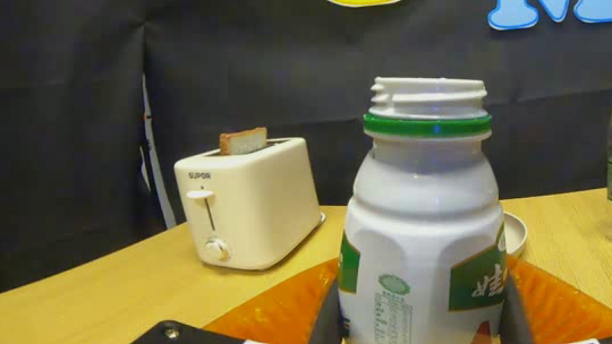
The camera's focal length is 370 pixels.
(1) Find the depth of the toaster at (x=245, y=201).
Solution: About 42.8 cm
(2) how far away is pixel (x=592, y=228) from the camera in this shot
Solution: About 36.6 cm
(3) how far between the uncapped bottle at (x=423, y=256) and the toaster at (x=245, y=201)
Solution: About 34.9 cm
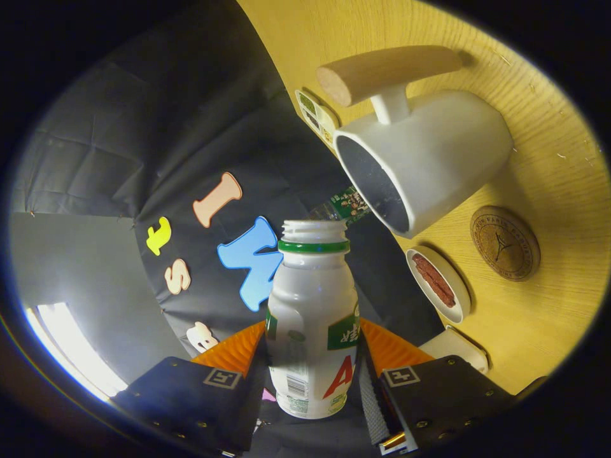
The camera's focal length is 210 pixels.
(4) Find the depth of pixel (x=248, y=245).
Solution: About 83.1 cm
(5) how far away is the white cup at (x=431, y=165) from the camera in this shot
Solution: About 7.5 cm
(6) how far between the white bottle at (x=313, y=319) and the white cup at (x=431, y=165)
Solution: About 9.7 cm
